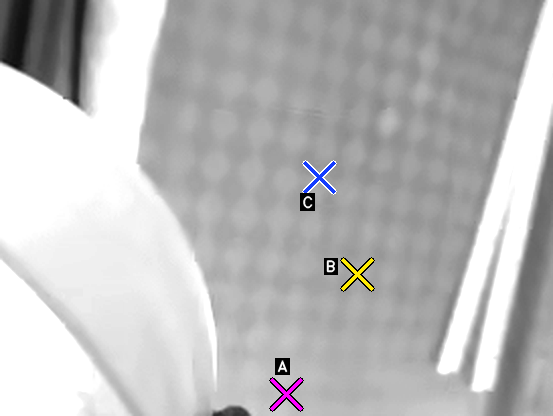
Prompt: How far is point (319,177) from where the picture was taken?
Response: approximately 30.2cm

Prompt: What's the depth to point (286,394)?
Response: approximately 30.5cm

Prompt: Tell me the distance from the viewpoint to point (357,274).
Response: approximately 32.2cm

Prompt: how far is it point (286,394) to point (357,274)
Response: approximately 6.5cm

